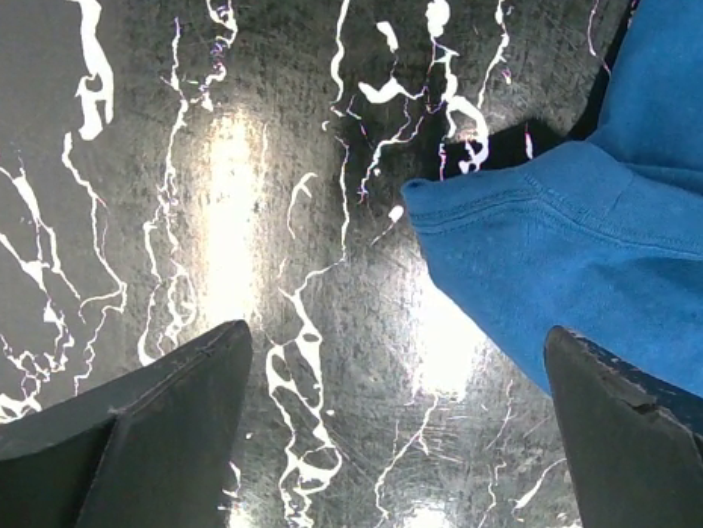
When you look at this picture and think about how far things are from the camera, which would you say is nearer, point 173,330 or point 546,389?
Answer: Point 546,389
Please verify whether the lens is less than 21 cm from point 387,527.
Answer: No
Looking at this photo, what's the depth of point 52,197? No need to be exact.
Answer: 24 cm
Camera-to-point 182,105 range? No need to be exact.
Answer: 23 cm
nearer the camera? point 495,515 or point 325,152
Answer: Point 325,152
